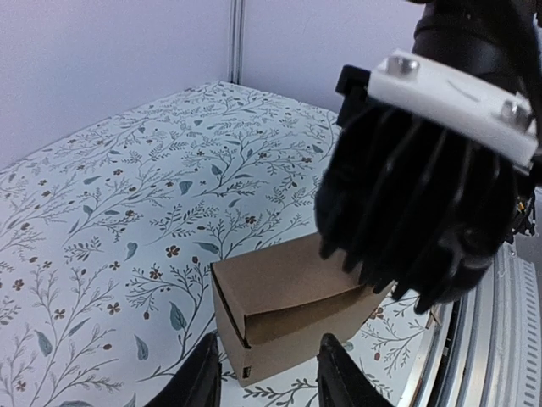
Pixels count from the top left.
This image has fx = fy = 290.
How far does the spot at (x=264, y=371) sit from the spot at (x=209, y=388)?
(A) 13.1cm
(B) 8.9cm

A

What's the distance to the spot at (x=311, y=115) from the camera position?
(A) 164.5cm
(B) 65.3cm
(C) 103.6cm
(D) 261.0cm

B

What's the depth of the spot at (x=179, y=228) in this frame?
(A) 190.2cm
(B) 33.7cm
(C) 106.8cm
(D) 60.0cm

B

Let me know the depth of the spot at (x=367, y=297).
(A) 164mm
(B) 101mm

A

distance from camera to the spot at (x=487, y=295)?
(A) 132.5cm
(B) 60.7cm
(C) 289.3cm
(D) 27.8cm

D

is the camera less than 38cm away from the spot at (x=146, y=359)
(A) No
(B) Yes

B

